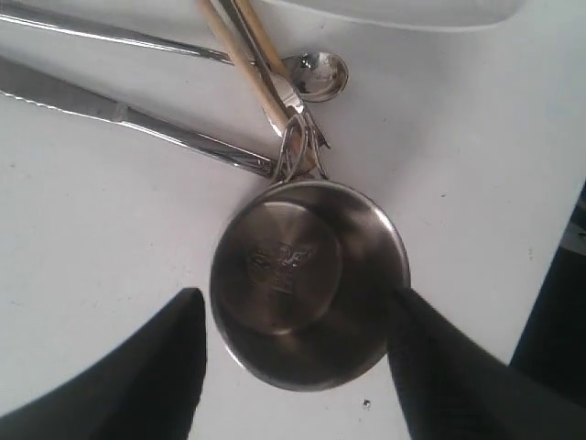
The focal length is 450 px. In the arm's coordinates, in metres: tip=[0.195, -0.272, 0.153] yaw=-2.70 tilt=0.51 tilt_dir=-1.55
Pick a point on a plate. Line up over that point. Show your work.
Plate: at (406, 14)
Going straight down, the gripper lands at: (242, 281)
Gap right in the picture: about 0.095 m
Gap up in the picture: about 0.157 m
Picture right, in the arm's axes = (cos(yaw), sin(yaw)) = (cos(-2.70), sin(-2.70)) = (-0.904, -0.427)
Picture up, in the arm's axes = (-sin(yaw), cos(yaw)) = (0.427, -0.904)
Move = gap right * picture right + gap up * picture up = 0.095 * (-0.904, -0.427) + 0.157 * (0.427, -0.904) = (-0.019, -0.182) m
Goal = tip + move = (0.195, -0.272) + (-0.019, -0.182) = (0.176, -0.454) m
Length of the move = sqrt((-0.019)^2 + (-0.182)^2) = 0.183 m
Lined up before moving (within 0.02 m)? 0.183 >= 0.02, so no
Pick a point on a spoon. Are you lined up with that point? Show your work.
Spoon: at (318, 72)
Going straight down, the gripper lands at: (242, 281)
Gap right in the picture: about 0.039 m
Gap up in the picture: about 0.114 m
Picture right, in the arm's axes = (cos(yaw), sin(yaw)) = (cos(-2.70), sin(-2.70)) = (-0.904, -0.427)
Picture up, in the arm's axes = (-sin(yaw), cos(yaw)) = (0.427, -0.904)
Move = gap right * picture right + gap up * picture up = 0.039 * (-0.904, -0.427) + 0.114 * (0.427, -0.904) = (0.013, -0.120) m
Goal = tip + move = (0.195, -0.272) + (0.013, -0.120) = (0.208, -0.392) m
Length of the move = sqrt(0.013^2 + (-0.120)^2) = 0.121 m
Lined up (within 0.02 m)? 0.121 >= 0.02, so no
